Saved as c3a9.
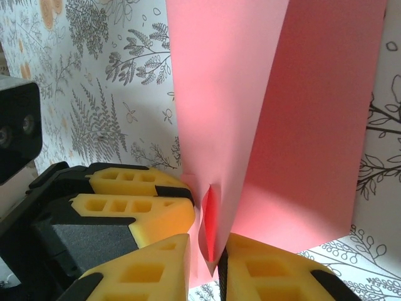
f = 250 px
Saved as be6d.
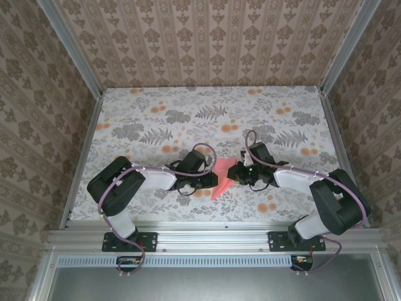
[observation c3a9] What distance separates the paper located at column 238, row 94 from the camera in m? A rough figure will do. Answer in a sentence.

The paper located at column 238, row 94 is at a depth of 0.11 m.

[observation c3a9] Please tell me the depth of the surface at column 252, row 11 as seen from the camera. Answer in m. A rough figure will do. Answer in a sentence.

The surface at column 252, row 11 appears at a camera distance of 0.09 m.

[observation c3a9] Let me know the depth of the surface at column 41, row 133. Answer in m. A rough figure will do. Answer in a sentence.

Seen from the camera, the surface at column 41, row 133 lies at a depth of 0.14 m.

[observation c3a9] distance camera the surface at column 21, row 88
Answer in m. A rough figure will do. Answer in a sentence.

The distance from the camera to the surface at column 21, row 88 is 0.12 m.

